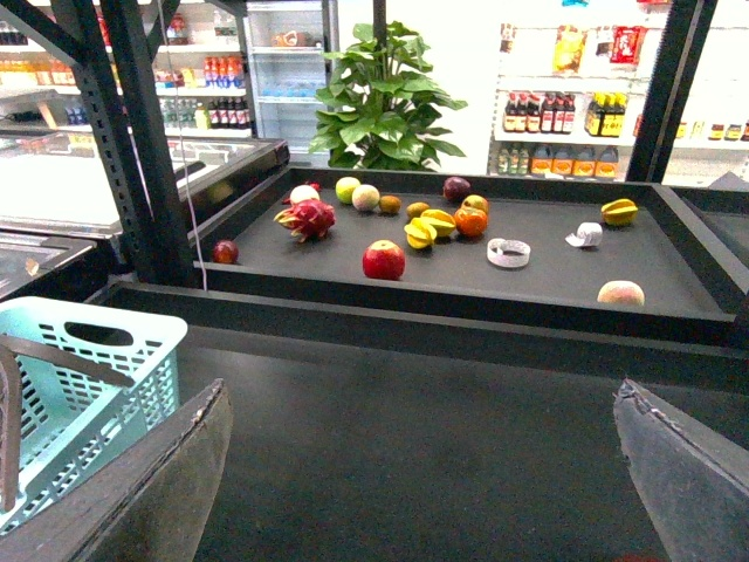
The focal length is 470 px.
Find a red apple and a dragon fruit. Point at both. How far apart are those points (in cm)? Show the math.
Red apple: at (383, 262), depth ≈ 101.1 cm
Dragon fruit: at (308, 217), depth ≈ 118.3 cm
Offset across the image ≈ 22.4 cm
Depth offset = 118.3 − 101.1 = 17.2 cm
Distance = √(offset across the image² + depth offset²) = √(22.4² + 17.2²) = 28.2 cm
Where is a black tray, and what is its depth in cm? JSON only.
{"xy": [693, 280], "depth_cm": 100.1}
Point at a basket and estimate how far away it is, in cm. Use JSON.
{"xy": [78, 441], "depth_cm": 42.5}
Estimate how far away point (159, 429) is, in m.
0.078
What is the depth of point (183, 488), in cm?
7.8
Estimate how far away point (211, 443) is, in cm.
8.7
